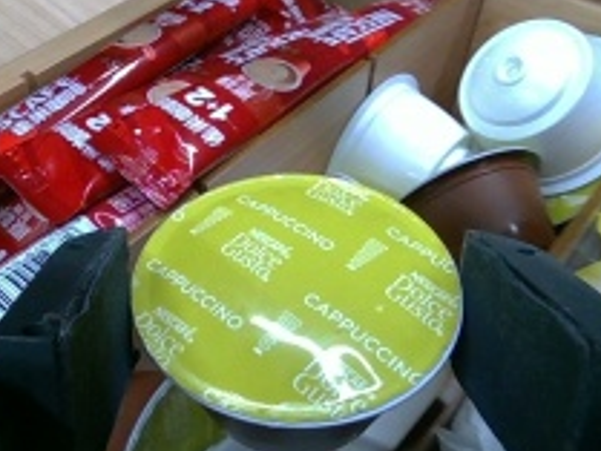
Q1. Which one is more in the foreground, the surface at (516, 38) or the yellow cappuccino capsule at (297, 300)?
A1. yellow cappuccino capsule at (297, 300)

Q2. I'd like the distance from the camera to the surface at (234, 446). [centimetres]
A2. 12.3

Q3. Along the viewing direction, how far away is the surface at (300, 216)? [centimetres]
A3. 9.6

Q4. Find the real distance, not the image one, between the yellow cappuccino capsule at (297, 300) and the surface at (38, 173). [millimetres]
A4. 85

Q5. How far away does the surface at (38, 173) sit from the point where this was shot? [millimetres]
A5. 140

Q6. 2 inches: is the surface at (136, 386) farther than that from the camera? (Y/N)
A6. Y.

